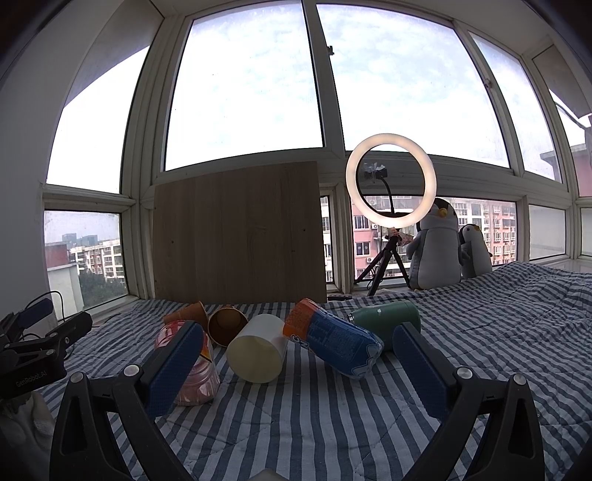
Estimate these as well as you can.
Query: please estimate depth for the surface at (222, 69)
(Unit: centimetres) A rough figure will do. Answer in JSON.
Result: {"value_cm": 65}
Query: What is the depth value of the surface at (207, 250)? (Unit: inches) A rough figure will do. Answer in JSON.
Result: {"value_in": 25}
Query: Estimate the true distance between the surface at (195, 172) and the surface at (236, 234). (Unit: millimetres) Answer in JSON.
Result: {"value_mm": 282}
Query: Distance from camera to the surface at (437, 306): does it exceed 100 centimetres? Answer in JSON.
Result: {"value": false}
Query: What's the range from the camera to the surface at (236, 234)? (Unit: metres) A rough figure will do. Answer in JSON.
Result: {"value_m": 0.64}
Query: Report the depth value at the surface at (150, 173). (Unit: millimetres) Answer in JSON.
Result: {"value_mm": 680}
